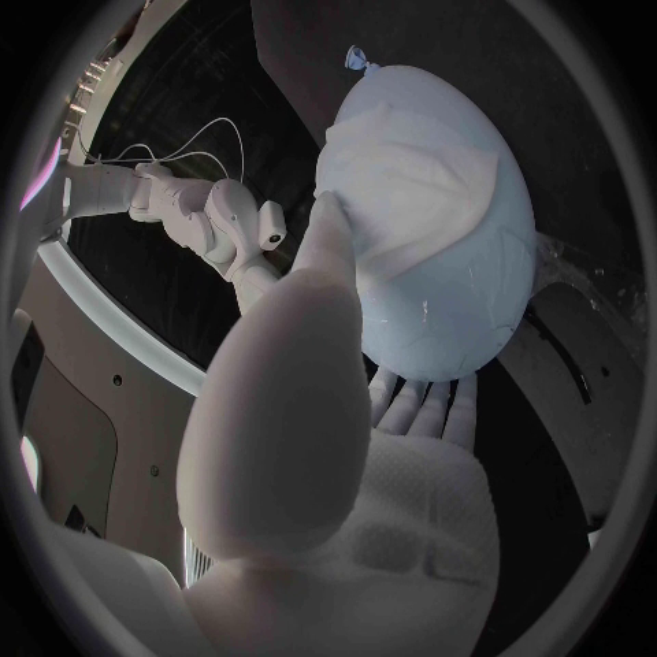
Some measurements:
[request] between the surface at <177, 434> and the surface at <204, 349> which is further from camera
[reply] The surface at <204, 349>
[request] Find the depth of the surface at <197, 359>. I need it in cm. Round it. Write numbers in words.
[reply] One hundred thirty-seven centimetres
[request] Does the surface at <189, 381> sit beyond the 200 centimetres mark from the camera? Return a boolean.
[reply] False
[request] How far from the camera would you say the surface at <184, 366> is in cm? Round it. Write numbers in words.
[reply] One hundred twenty-six centimetres
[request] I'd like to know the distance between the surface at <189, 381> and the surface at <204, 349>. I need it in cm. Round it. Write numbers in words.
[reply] Twenty-five centimetres
